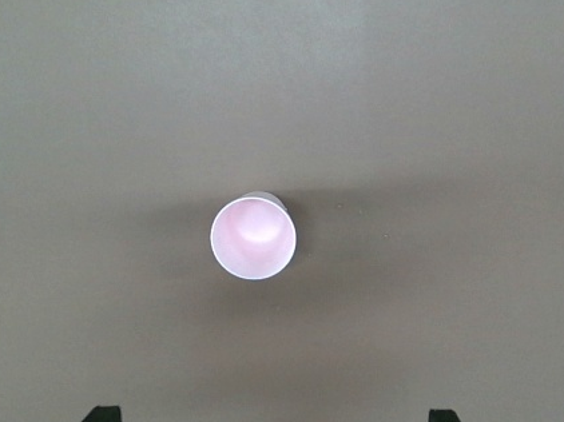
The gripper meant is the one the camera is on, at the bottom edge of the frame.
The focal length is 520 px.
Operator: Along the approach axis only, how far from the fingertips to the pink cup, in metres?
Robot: 0.373 m
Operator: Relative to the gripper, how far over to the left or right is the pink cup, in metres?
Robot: left: 0.048 m
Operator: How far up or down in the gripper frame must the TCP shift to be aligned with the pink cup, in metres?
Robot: up: 0.018 m
